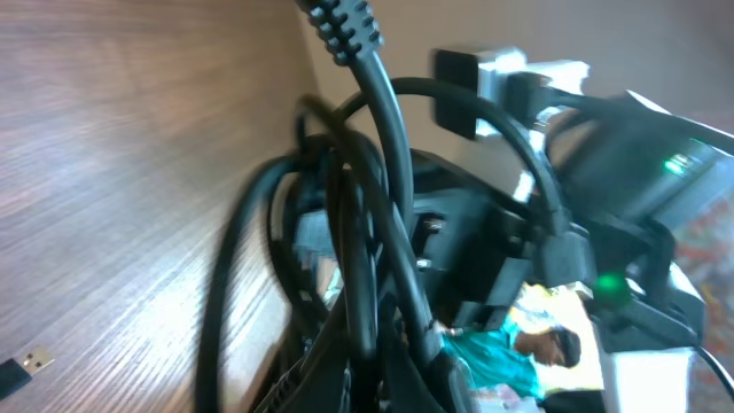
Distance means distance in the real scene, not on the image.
Operator: Pixel x=388, y=266 is how far from pixel x=325, y=381?
Robot: 3.7 centimeters
Operator: I'd like the distance from the camera to pixel x=614, y=288.
Robot: 23.0 centimeters
Operator: Let me know whether pixel x=119, y=69 is farther from the camera than 20 centimeters.
Robot: Yes
Operator: Pixel x=127, y=342 nearer to the lens than pixel x=388, y=266?
Robot: No
Operator: Compare pixel x=120, y=101 with pixel x=520, y=90: which one is closer to the camera?
Robot: Pixel x=520, y=90
Operator: From this vantage point, how far off is pixel x=325, y=381?
Robot: 6.3 centimeters
